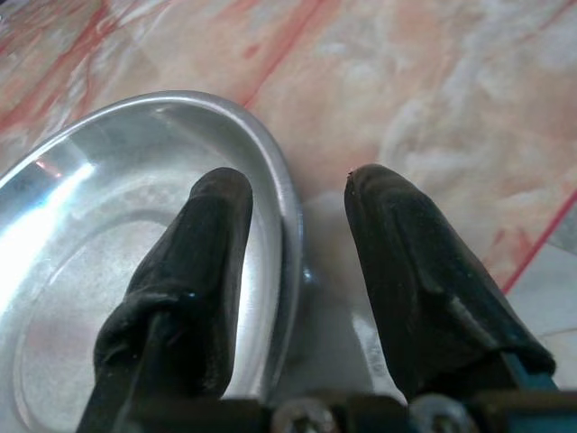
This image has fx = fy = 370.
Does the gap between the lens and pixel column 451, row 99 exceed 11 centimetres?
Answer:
Yes.
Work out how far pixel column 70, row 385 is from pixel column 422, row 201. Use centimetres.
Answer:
That's roughly 15.0 centimetres.
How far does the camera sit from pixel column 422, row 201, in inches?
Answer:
The depth is 2.9 inches.
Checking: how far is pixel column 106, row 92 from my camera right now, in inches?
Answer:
10.3 inches or so.
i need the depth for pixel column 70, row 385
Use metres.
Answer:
Roughly 0.141 metres.
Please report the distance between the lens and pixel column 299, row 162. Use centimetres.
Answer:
The depth is 14.7 centimetres.
